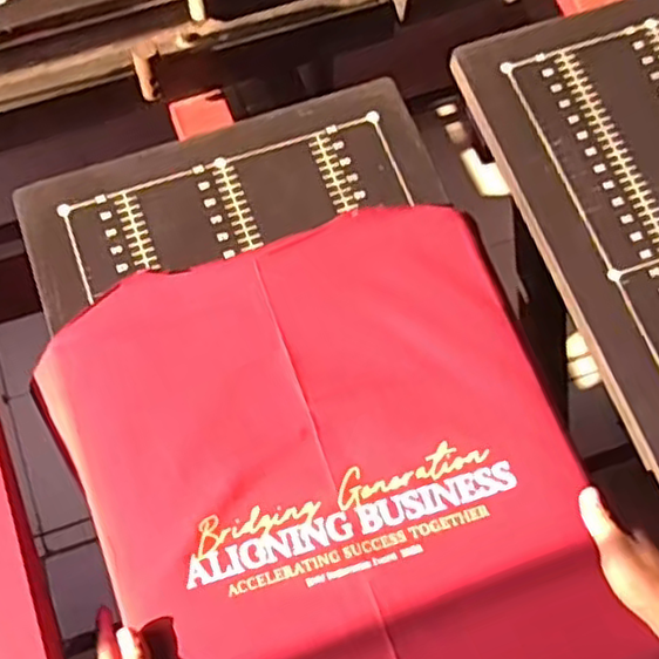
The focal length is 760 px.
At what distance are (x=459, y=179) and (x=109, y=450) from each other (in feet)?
2.208

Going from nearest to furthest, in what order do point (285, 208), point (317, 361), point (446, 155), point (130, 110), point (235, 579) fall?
point (235, 579) < point (317, 361) < point (285, 208) < point (130, 110) < point (446, 155)

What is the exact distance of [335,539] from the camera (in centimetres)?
61.3

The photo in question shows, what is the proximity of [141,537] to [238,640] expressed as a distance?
11.9 centimetres

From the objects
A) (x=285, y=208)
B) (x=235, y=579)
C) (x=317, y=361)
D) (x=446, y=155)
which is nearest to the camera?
(x=235, y=579)

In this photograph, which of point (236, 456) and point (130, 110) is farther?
point (130, 110)

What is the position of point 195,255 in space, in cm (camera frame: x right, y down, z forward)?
(-13.1, -6.7, 74.7)

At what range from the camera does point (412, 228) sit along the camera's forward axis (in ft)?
2.464

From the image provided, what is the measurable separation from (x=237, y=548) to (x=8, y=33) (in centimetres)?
62.7

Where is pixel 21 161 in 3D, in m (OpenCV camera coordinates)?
(-0.333, -0.175, 0.837)

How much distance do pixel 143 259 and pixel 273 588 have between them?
342 millimetres

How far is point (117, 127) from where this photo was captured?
0.863m

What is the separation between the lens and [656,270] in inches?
30.05

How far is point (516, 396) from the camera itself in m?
0.673

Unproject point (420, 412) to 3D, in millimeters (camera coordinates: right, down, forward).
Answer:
(78, 76, 668)

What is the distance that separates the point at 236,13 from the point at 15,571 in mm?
624

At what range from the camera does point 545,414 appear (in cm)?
67.1

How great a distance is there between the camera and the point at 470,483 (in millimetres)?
642

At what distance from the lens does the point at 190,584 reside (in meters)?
0.588

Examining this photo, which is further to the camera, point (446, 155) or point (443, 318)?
point (446, 155)

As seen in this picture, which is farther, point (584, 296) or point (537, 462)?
point (584, 296)

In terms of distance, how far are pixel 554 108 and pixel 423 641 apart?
1.827 ft

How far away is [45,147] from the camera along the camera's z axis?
845 mm
